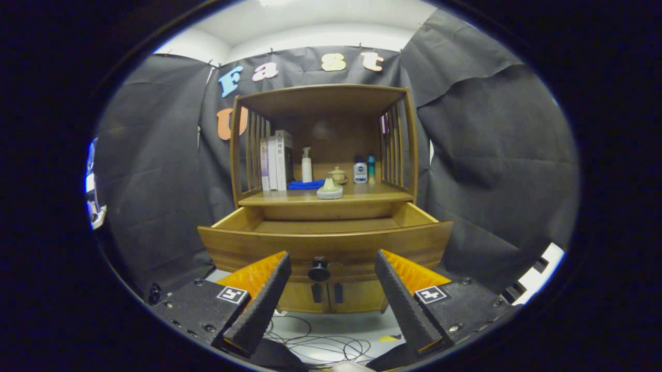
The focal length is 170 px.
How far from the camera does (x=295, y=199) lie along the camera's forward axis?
1.603 ft

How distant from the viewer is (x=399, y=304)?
0.071m

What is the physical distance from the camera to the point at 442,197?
878 millimetres

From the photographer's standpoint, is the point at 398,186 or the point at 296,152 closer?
the point at 398,186

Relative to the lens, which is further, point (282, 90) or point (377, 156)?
point (377, 156)

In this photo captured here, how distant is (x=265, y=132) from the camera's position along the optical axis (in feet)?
2.119

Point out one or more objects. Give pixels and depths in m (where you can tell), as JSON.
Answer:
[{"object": "little lidded pot", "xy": [339, 174], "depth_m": 0.706}, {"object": "pale floor", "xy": [352, 322]}, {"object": "folded blue cloth", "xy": [305, 185], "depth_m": 0.650}, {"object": "white ceiling", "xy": [317, 13]}, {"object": "wooden cabinet", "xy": [322, 207]}]

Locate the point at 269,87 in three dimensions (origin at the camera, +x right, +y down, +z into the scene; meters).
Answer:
(-0.480, -0.839, 0.908)

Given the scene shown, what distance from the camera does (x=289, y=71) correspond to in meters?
0.875

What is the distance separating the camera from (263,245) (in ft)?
0.762

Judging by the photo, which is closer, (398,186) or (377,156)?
(398,186)

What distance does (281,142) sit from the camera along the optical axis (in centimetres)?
60.2

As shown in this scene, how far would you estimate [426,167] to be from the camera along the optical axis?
100.1 cm

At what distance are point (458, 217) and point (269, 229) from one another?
93.6 centimetres

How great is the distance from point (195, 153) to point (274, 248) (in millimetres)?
1279

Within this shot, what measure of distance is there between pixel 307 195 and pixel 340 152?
33.9 centimetres

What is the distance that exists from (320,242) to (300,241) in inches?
1.18

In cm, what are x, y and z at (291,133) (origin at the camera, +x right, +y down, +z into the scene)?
(-21.1, -30.6, 74.5)
